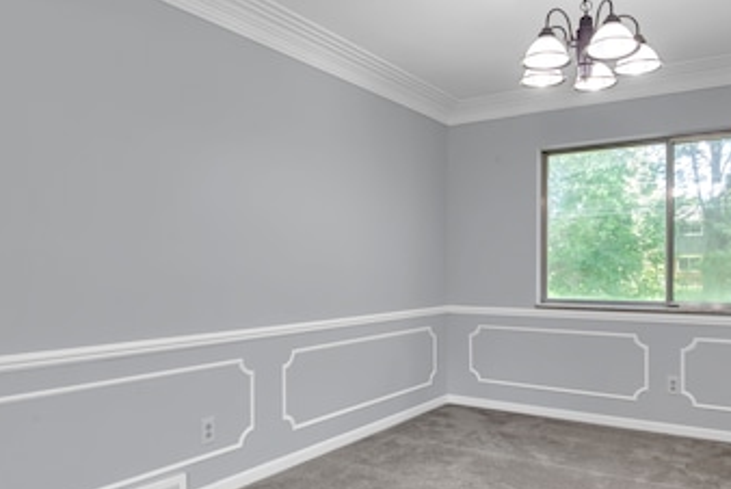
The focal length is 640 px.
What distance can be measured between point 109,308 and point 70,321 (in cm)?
18

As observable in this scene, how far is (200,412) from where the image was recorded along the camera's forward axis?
326 cm

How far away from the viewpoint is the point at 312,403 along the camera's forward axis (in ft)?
13.1

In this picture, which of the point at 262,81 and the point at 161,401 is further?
the point at 262,81

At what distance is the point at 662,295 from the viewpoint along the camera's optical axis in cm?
457

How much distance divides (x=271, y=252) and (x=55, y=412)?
1.46m

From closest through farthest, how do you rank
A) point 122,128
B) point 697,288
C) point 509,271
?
point 122,128
point 697,288
point 509,271

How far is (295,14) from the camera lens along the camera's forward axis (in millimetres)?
3723

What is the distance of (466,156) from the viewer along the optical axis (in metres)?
5.50

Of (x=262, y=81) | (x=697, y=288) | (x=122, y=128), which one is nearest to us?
(x=122, y=128)

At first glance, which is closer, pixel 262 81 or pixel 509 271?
pixel 262 81

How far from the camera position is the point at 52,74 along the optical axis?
2751mm

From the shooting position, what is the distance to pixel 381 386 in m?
4.65

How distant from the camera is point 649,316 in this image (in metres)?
4.50

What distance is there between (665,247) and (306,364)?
275 centimetres

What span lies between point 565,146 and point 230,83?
2.74 m

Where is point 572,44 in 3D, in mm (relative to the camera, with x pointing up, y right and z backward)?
(1053, 1108, -3436)

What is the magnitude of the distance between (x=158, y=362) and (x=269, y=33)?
1930mm

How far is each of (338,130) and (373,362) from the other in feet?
5.36

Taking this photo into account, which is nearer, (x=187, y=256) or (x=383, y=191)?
(x=187, y=256)

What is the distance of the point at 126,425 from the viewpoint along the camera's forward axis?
2.91 m

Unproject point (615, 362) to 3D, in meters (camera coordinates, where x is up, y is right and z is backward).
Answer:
(-0.90, 1.89, -4.63)

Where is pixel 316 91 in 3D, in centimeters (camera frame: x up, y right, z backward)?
(94, -29, -416)
